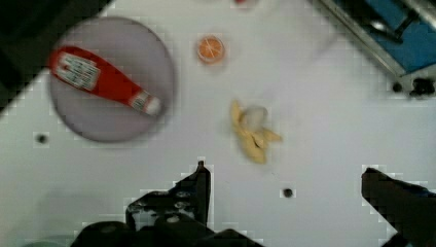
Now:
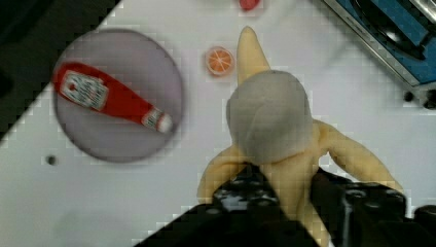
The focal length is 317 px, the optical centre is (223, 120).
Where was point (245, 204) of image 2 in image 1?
on the gripper
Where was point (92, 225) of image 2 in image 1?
hidden
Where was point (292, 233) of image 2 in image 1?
on the gripper
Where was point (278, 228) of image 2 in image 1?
on the gripper
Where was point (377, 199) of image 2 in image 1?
on the gripper
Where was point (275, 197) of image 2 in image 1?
on the gripper
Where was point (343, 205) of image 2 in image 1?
on the gripper
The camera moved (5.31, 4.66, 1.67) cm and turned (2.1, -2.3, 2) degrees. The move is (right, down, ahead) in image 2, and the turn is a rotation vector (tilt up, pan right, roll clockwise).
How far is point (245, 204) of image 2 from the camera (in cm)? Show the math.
Same point in image 1: it moves with the camera, so can't triangulate
Depth ≈ 11.5 cm
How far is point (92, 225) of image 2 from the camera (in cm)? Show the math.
Same point in image 1: hidden, so can't triangulate
Depth ≈ 59.5 cm
